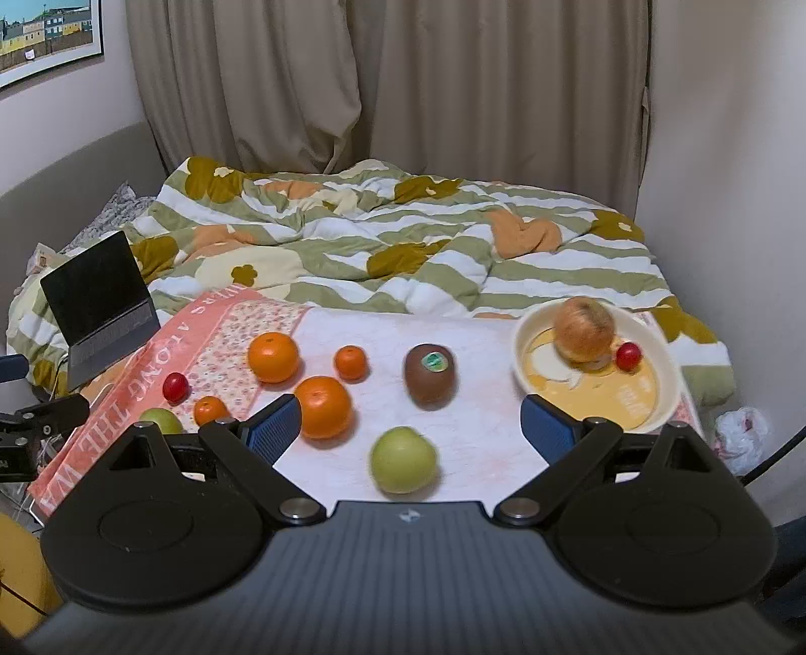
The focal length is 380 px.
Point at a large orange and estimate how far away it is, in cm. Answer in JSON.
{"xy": [323, 396], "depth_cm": 31.6}
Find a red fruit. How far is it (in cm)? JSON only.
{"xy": [175, 387], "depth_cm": 35.1}
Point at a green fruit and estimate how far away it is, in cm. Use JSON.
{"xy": [401, 458], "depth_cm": 26.8}
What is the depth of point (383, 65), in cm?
117.5
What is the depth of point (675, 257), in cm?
97.3
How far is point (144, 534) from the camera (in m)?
0.04
